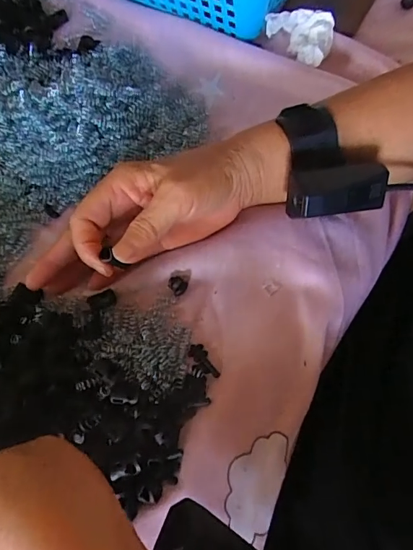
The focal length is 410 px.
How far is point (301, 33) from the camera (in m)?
0.370
